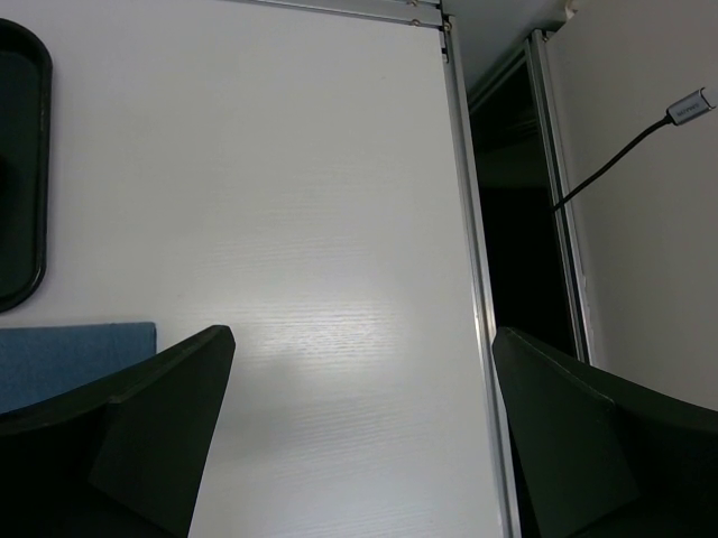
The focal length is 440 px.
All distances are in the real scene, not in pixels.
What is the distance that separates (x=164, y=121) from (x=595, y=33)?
508 millimetres

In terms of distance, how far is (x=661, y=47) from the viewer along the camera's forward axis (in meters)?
0.46

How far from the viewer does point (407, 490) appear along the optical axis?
1.350 ft

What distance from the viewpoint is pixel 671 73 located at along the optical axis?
451mm

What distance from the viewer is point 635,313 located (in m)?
0.51

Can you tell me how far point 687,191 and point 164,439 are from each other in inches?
20.56

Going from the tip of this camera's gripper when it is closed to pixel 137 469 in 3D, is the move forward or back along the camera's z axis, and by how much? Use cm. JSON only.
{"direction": "back", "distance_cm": 5.8}

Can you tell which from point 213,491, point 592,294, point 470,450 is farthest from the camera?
point 592,294

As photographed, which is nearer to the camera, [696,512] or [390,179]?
[696,512]

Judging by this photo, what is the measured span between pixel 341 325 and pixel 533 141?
422 millimetres

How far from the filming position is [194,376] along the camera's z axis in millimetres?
120

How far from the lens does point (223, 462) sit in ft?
1.21

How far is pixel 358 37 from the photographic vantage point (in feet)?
1.55

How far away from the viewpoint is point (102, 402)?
83 millimetres

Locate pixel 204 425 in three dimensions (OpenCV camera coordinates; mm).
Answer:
(-47, 43, 126)

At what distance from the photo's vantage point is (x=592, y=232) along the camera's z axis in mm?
564

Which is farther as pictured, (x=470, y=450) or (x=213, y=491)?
(x=470, y=450)

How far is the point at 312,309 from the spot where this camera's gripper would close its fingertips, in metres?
0.27

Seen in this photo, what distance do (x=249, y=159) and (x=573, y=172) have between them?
42.6cm

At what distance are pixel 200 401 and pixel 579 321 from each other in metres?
0.55

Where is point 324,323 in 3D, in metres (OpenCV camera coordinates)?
(-0.040, 0.046, 0.413)

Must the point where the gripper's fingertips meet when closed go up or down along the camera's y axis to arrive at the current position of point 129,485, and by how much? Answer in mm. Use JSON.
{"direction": "down", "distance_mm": 21}

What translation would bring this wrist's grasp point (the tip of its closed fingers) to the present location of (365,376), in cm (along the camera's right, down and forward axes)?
(0.1, 7.4, 26.8)

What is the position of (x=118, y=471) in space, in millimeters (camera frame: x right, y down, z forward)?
(-48, 38, 84)

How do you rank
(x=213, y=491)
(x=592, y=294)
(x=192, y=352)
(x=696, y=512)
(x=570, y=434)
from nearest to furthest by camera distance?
(x=696, y=512) < (x=570, y=434) < (x=192, y=352) < (x=213, y=491) < (x=592, y=294)

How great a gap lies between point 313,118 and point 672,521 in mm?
436

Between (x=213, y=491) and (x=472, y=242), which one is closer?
(x=213, y=491)
